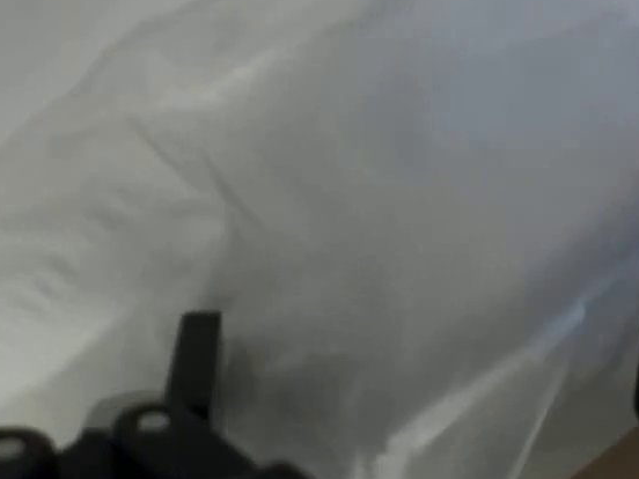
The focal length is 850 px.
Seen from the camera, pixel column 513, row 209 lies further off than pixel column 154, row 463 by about 6.9 centimeters.
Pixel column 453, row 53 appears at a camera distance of 17.4 centimeters.
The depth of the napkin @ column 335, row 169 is 16.6 centimeters.
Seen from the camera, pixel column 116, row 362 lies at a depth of 16.0 centimeters.
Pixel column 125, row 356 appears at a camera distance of 16.0 centimeters.
